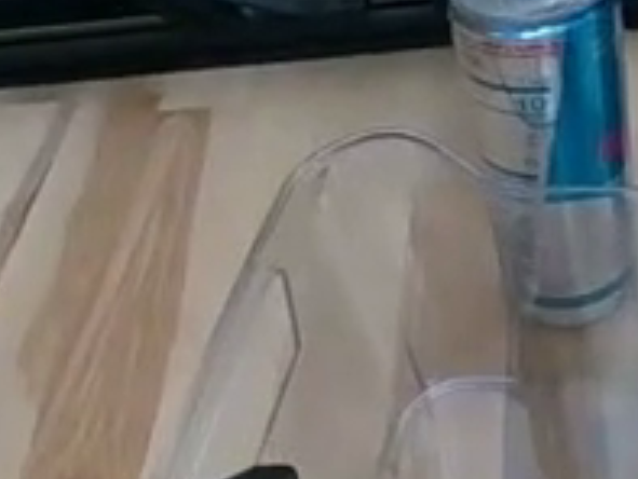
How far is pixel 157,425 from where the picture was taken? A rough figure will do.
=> About 16 in
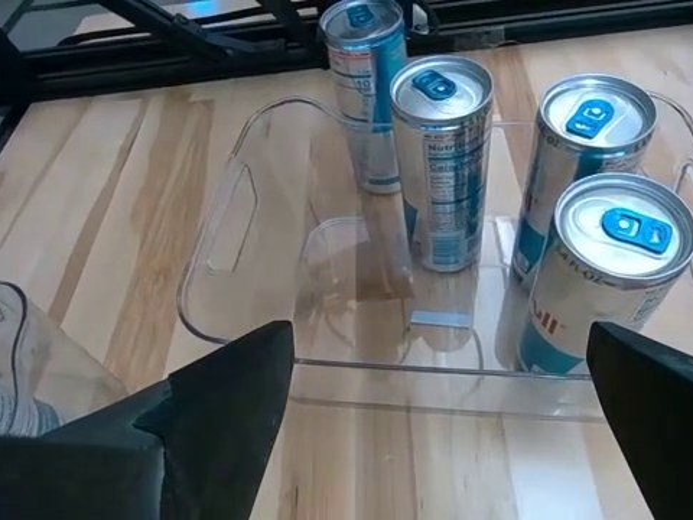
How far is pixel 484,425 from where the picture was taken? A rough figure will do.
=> About 11 in
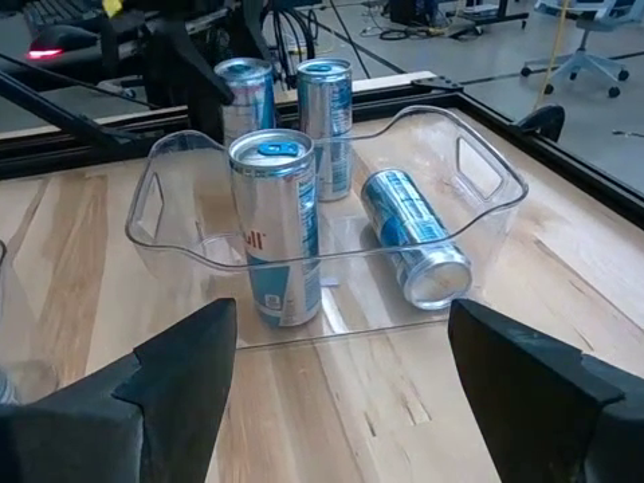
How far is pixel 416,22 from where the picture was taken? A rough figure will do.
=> About 198 in
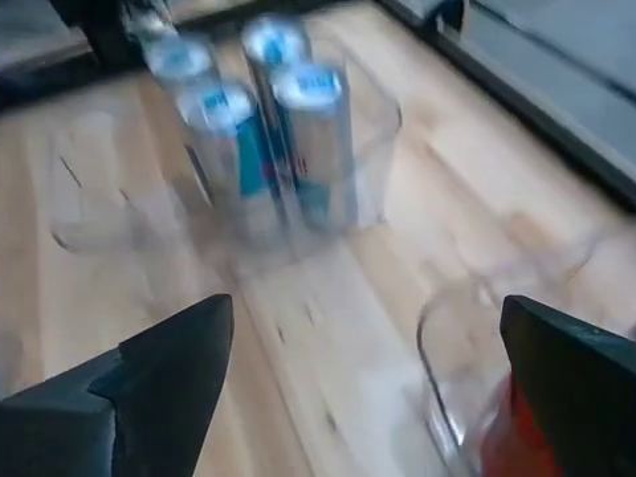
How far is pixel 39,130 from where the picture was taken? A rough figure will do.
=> About 21 in
